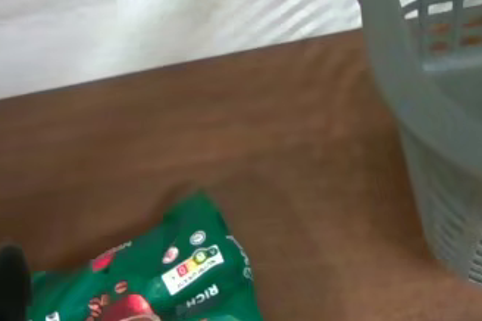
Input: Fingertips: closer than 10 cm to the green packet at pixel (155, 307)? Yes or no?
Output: no
